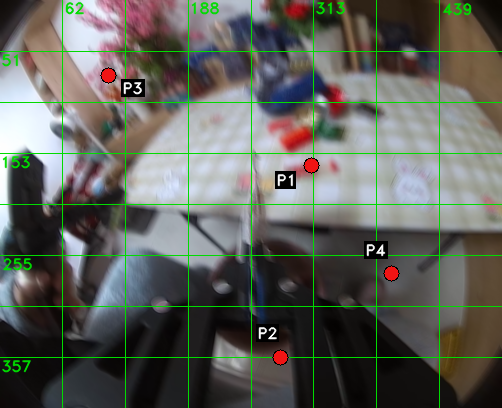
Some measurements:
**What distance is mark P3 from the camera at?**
roughly 720 millimetres

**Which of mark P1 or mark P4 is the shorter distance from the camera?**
mark P1

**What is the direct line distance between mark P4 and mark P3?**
roughly 1693 millimetres

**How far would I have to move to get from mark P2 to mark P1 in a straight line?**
roughly 631 millimetres

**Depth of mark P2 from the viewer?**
roughly 504 millimetres

